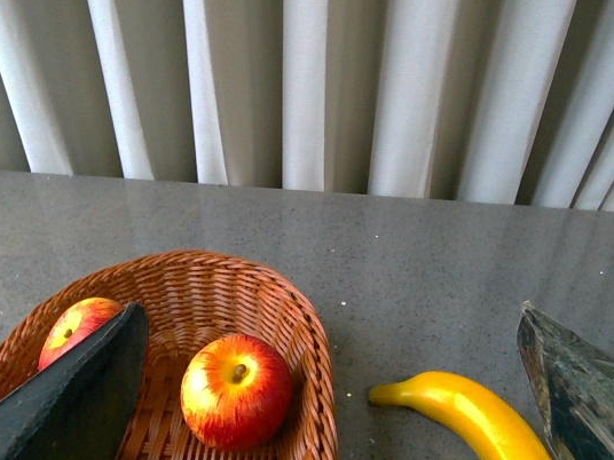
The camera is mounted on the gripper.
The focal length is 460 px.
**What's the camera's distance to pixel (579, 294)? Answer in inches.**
About 19.7 inches.

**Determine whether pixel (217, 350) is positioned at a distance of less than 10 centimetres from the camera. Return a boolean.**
False

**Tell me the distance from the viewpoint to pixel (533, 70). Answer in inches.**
About 21.9 inches.

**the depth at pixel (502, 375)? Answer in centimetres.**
About 40.3 centimetres.

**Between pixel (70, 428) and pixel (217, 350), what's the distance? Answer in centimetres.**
About 23.6 centimetres.

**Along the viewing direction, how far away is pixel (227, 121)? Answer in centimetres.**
About 60.3 centimetres.

